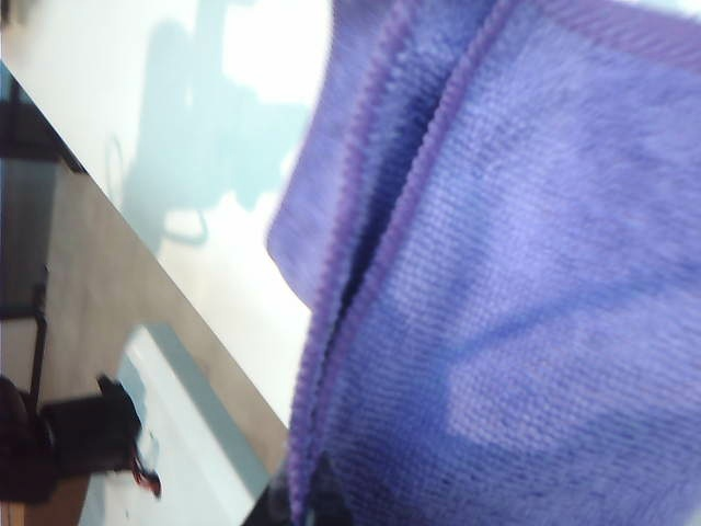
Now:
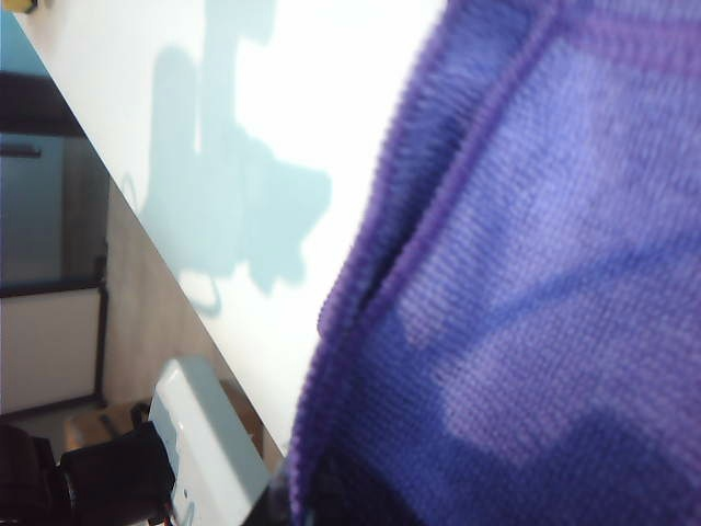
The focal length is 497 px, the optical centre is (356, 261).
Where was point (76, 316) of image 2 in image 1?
[11, 346]
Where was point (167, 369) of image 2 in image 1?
[133, 334]
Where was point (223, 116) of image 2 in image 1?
[192, 110]
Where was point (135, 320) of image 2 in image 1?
[75, 348]
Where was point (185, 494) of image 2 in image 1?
[151, 436]
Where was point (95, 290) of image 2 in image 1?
[33, 319]
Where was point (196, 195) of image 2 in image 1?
[167, 173]
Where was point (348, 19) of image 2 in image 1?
[284, 38]
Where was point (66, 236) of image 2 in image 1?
[3, 263]
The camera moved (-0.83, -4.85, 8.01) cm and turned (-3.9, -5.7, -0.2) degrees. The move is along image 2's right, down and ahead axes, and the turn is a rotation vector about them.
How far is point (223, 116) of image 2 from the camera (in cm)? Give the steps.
Same point in image 1: (192, 110)
Lens distortion: small
Without the rotation = (192, 110) rotated by (3.9, 5.7, 0.2) degrees = (243, 76)
Disparity in y = 76 − 116 = -40 px
Pixels from centre = 76 − 261 = -185 px
Depth = (focal length × move down − pixels from centre × move ahead) / disparity = (497 × (-4.85) − (-185) × 8.01) / (-40) = (-2410.45 − (-1481.85)) / (-40) = -928.6 / (-40) = 23.2 cm
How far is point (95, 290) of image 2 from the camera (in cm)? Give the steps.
Same point in image 1: (33, 319)
Lens distortion: small
Without the rotation = (33, 319) rotated by (3.9, 5.7, 0.2) degrees = (101, 282)
Disparity in y = 282 − 290 = -8 px, too small to triangulate
Depth ≈ 314.4 cm
